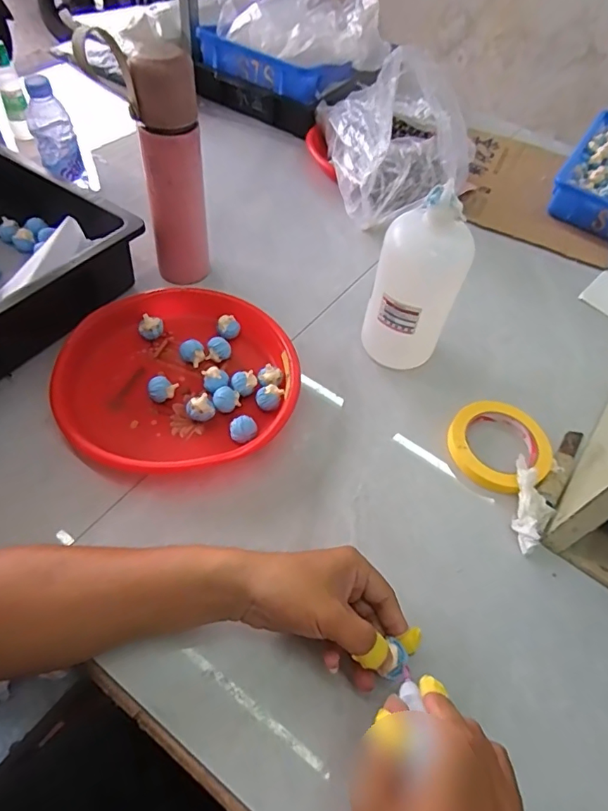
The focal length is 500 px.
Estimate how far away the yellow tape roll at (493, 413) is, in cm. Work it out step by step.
Opposite edges: (447, 447), (552, 447)
Physical span ≈ 11.4 cm
Apparent span = 552 − 447 = 105 px
Distance = focal length × physical span / apparent span = 500 × 11.4 / 105 = 54.3 cm
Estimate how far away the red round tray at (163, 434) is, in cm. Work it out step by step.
Opposite edges: (49, 382), (300, 382)
Physical span ≈ 27.9 cm
Apparent span = 300 − 49 = 251 px
Distance = focal length × physical span / apparent span = 500 × 27.9 / 251 = 55.6 cm
